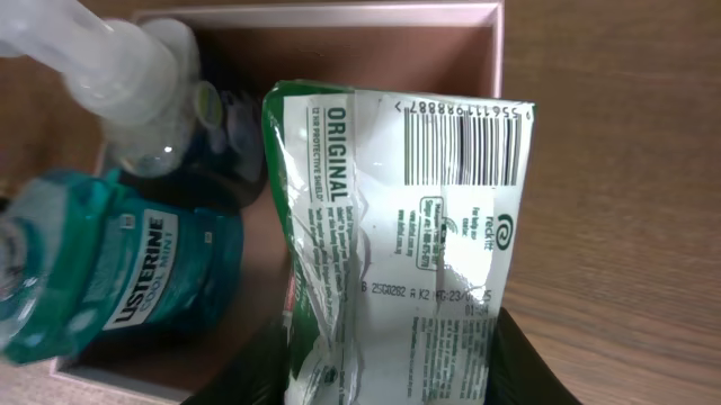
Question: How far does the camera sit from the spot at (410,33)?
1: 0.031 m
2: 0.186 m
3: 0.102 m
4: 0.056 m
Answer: 2

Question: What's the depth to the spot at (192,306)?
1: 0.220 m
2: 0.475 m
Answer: 1

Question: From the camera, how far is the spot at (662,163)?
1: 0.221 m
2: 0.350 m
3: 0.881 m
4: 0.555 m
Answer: 1

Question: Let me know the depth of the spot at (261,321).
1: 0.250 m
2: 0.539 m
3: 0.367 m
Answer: 1

